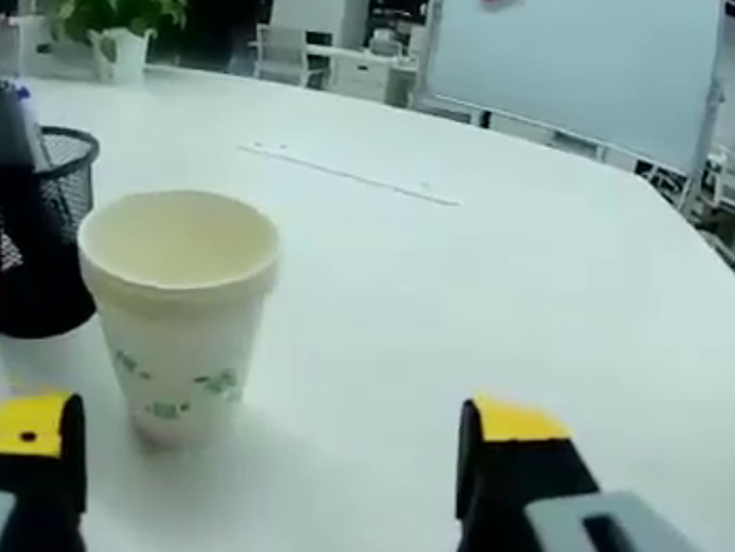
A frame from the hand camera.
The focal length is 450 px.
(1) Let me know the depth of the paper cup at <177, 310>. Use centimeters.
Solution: About 12.4 centimeters
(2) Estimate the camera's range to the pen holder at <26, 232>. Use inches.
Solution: About 6.4 inches
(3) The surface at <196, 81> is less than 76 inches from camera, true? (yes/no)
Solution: Yes
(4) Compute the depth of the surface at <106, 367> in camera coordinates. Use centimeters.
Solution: About 19.3 centimeters
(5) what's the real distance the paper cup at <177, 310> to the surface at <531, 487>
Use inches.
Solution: About 4.1 inches
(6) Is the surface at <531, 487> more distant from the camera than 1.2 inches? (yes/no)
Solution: Yes
